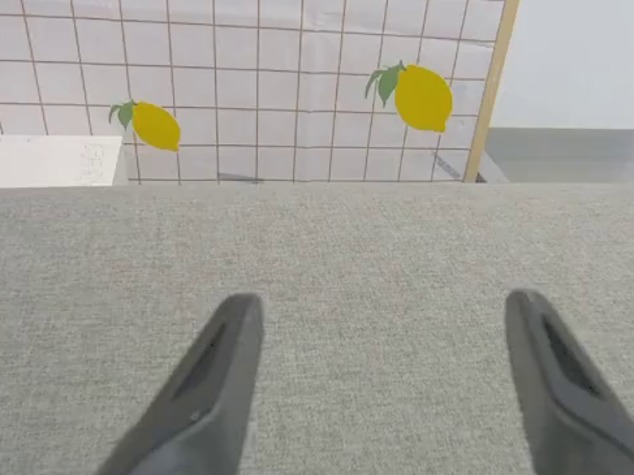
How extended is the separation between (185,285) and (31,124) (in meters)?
0.636

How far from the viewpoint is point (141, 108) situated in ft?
2.595

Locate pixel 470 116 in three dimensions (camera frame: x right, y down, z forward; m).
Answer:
(0.209, -0.165, 0.861)

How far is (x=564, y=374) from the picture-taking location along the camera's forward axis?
88 mm

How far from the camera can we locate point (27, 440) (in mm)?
178

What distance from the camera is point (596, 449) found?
0.075 meters

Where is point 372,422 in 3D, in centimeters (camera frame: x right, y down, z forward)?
(1.7, 5.6, 18.9)

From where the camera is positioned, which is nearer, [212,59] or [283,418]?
[283,418]

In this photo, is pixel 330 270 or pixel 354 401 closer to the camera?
pixel 354 401

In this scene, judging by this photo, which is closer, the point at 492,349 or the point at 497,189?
the point at 492,349

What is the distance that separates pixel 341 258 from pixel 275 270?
0.093 feet

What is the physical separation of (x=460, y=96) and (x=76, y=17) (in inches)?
18.56

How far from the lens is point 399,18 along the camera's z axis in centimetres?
77.1

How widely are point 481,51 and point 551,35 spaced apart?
261mm

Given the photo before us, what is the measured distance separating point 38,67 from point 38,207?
1.710 feet

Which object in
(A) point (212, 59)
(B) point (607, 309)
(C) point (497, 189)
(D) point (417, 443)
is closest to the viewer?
(D) point (417, 443)

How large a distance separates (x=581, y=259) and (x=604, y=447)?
0.710 ft

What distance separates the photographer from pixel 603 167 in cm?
120.2

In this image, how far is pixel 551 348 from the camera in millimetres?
93

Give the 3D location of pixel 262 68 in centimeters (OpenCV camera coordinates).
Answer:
(-6.5, -20.4, 78.2)

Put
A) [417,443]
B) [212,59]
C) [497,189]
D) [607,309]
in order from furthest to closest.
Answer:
[212,59] > [497,189] > [607,309] > [417,443]

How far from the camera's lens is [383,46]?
787 mm

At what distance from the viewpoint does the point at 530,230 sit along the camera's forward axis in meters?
0.295
